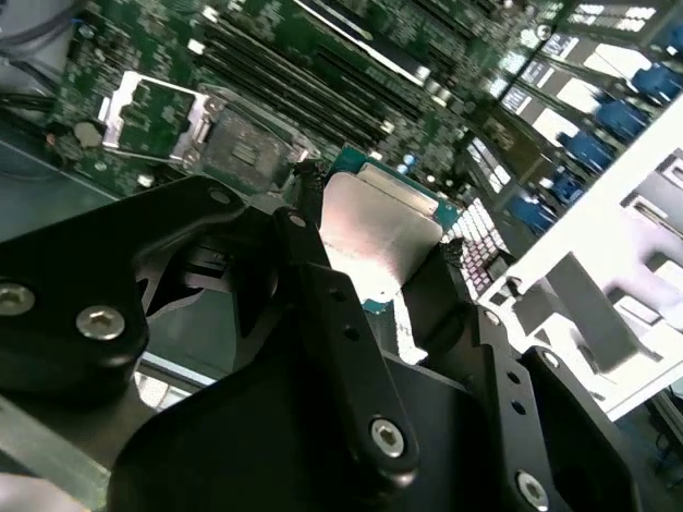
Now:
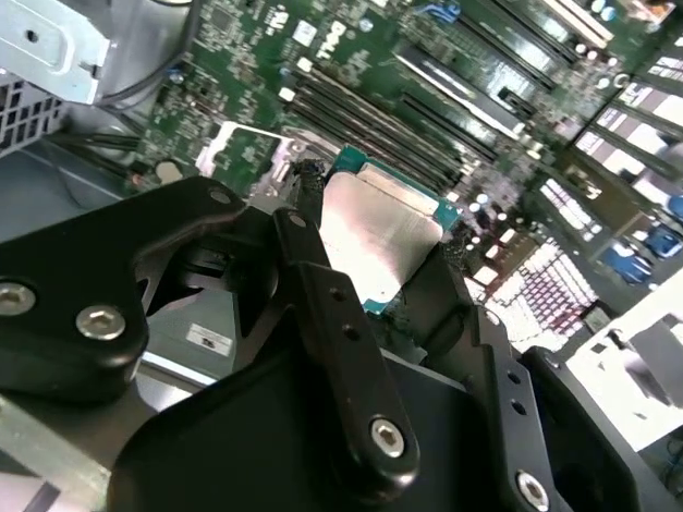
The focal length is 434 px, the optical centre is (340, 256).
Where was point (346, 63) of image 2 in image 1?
[259, 15]
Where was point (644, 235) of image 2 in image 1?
[550, 183]
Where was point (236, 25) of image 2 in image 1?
out of view
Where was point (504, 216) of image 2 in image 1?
[434, 178]
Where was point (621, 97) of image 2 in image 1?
[545, 50]
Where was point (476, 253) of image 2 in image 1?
hidden
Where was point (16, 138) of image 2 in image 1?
out of view
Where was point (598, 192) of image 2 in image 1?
[511, 143]
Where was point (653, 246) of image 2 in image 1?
[557, 193]
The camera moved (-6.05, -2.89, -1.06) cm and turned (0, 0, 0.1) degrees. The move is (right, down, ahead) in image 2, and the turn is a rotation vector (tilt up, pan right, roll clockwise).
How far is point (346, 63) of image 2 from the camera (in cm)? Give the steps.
Match in image 1: (259, 15)
Lens distortion: small
Corrected for the turn = (259, 15) rotated by (0, 0, -0.1) degrees = (259, 15)
Parallax in x = 259 - 346 = -87 px
Pixels from centre = 259 - 340 = -81 px
Depth = (focal length * move right - pixels from centre * move ahead) / parallax = (434 * (-6.05) - (-81) * (-1.06)) / (-87) = (-2625.7 - 85.86) / (-87) = -2711.56 / (-87) = 31.2 cm
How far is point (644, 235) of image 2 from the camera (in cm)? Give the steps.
Match in image 1: (550, 183)
Lens distortion: small
Corrected for the turn = (550, 183) rotated by (0, 0, -0.1) degrees = (550, 183)
Parallax in x = 550 - 644 = -94 px
Pixels from centre = 550 - 340 = 210 px
Depth = (focal length * move right - pixels from centre * move ahead) / parallax = (434 * (-6.05) - 210 * (-1.06)) / (-94) = (-2625.7 - (-222.6)) / (-94) = -2403.1 / (-94) = 25.6 cm
